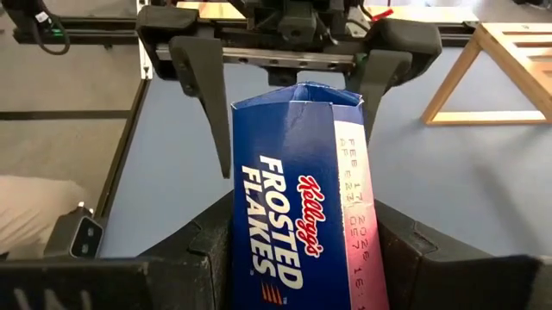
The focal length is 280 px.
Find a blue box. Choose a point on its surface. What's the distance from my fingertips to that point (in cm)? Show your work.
Where the fingertips would meet: at (301, 200), depth ~ 10.9 cm
Blue box: at (307, 266), depth ~ 6.8 cm
Forward = object depth - fingertip depth = 6.8 - 10.9 = -4.1 cm
Right of the fingertips ~ -0.2 cm
Down from the fingertips ~ 0.9 cm
Total distance = sqrt(forward**2 + right**2 + down**2) = sqrt((-4.1)**2 + (-0.2)**2 + 0.9**2) = 4.2 cm
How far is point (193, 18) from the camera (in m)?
0.15
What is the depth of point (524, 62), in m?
0.29
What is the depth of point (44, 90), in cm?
149.8
